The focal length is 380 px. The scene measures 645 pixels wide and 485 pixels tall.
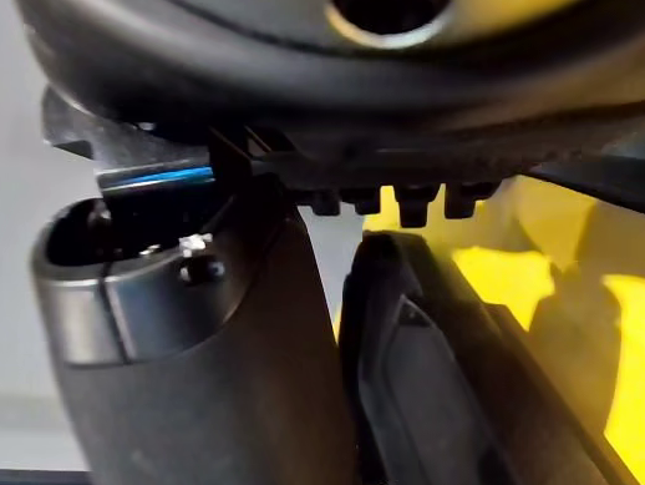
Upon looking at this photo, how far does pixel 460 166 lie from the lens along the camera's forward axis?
0.08 m

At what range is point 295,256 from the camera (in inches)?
2.86

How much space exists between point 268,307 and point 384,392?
0.443 ft

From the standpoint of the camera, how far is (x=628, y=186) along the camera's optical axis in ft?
0.33

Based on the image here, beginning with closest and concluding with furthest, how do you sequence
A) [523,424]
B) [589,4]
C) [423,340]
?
[589,4] < [523,424] < [423,340]

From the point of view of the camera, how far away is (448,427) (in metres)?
0.13

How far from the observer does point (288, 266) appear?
6.9 cm

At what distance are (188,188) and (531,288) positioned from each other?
5.23 inches

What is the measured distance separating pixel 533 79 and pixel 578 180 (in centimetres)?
8.0

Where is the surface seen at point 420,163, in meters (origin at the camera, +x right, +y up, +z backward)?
(0.020, 0.016, -0.075)

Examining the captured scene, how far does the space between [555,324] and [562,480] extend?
54mm

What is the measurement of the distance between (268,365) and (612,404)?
0.11 m

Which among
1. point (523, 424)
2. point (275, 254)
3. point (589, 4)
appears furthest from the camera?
point (523, 424)

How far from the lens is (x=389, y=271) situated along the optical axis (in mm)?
184

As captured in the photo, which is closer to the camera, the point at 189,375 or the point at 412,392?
the point at 189,375

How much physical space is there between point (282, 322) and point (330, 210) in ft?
0.21

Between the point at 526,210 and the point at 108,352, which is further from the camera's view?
the point at 526,210

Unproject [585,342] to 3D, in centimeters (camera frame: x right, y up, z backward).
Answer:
(8.7, -3.3, -11.9)

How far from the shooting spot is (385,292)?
0.18m

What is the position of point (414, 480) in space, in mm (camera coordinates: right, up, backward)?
(37, -95, -147)

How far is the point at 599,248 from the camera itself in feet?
0.39

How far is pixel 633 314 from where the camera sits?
0.11 m
